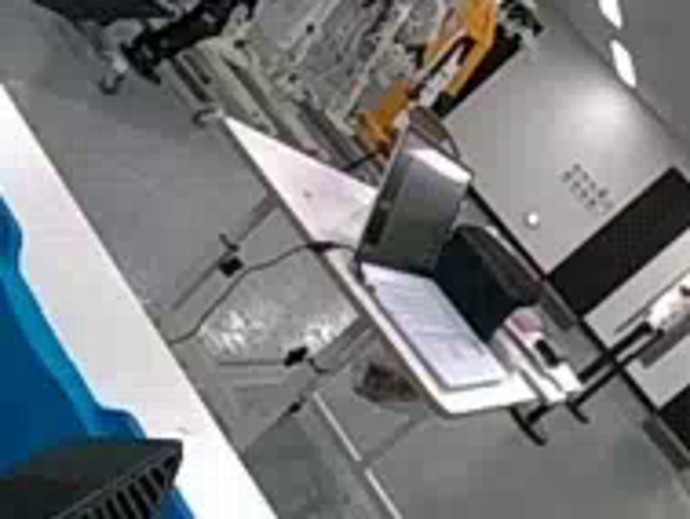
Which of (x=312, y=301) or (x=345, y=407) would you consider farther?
(x=312, y=301)

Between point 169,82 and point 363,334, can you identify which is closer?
point 363,334

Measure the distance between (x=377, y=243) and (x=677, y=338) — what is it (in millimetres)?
8202

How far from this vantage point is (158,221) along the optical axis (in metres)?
2.727

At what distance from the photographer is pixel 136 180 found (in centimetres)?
281.2

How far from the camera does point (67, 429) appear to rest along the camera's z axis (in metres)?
0.309

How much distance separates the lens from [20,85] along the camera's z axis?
8.684 feet

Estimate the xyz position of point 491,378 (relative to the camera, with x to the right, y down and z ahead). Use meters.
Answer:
(0.254, 0.204, 1.354)

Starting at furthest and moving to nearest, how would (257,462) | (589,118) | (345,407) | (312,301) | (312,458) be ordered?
(589,118)
(312,301)
(345,407)
(312,458)
(257,462)

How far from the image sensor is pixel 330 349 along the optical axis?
4.243 ft

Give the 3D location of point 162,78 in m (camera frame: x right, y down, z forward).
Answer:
(-0.833, -0.847, 3.826)

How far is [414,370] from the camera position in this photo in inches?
42.97

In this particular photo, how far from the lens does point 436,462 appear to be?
305.9 cm

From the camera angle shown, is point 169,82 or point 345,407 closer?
point 345,407

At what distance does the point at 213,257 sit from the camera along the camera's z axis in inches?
53.87

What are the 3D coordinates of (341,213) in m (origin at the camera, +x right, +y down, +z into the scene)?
(-0.002, -0.082, 1.432)

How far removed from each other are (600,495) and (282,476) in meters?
3.359

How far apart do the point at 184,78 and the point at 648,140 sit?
235.53 inches

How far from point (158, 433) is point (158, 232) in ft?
7.429

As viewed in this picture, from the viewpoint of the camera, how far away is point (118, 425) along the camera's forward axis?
1.019 feet

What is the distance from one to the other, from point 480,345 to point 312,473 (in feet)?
3.222

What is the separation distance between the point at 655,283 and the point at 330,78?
15.632ft

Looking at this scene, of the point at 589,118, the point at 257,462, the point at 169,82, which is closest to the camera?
the point at 257,462
